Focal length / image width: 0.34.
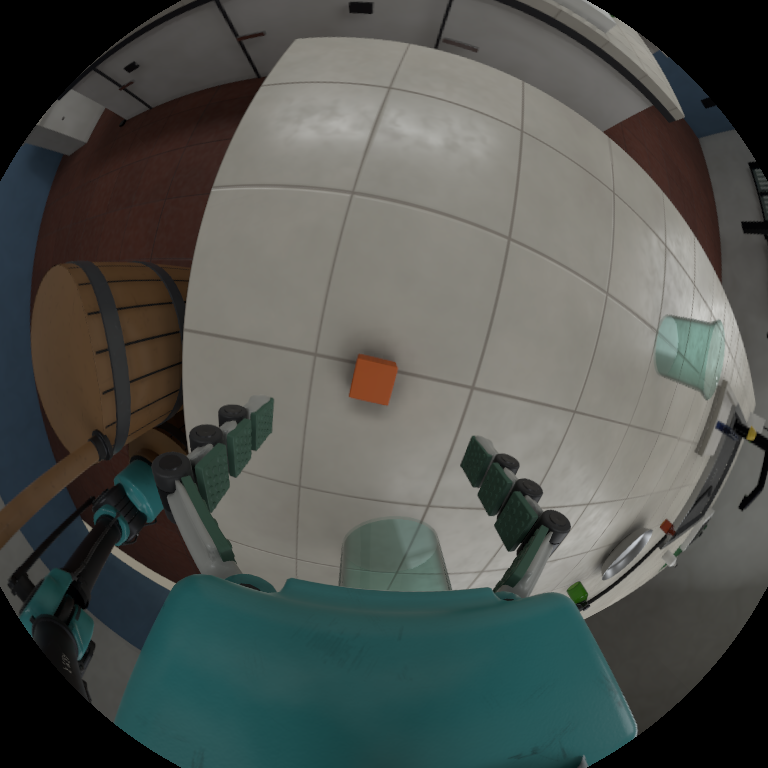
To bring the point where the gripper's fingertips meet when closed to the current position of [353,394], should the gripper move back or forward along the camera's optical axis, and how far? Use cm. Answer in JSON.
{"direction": "forward", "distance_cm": 16.7}

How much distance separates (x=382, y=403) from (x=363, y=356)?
62 millimetres

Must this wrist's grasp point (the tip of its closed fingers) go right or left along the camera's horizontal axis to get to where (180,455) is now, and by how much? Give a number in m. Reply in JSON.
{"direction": "left", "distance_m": 0.063}

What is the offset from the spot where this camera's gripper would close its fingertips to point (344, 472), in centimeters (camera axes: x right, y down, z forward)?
(-5.4, 10.7, 23.8)

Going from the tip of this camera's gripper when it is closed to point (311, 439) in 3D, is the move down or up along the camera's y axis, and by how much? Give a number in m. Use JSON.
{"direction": "down", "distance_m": 0.051}

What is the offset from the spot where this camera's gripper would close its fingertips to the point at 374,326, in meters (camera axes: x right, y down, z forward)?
(-0.005, -0.102, 0.178)

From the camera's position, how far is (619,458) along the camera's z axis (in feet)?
1.403

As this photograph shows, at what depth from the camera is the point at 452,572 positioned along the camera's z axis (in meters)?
0.486

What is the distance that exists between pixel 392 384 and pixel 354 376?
4.6 centimetres

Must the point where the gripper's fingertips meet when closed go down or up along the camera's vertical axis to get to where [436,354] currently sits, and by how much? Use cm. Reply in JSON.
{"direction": "up", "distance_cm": 6.8}

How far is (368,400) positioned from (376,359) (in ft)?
0.168

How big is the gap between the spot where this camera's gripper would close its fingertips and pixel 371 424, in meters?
0.218

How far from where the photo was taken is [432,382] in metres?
0.349

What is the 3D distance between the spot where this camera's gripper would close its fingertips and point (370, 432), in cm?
22.4

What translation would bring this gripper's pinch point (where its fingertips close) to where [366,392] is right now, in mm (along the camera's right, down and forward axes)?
(-14, -19, 167)

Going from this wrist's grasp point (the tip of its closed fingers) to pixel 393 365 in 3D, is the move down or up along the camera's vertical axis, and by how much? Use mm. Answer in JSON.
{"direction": "up", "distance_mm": 52}

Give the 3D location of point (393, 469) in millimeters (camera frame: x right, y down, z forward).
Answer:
(15, 131, 387)

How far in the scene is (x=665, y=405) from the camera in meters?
0.400

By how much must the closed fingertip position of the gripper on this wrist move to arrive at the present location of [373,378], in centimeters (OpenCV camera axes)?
(-0.6, -3.6, 16.2)

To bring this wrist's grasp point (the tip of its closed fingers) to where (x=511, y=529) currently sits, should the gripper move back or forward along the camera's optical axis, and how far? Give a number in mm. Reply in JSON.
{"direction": "back", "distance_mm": 56}
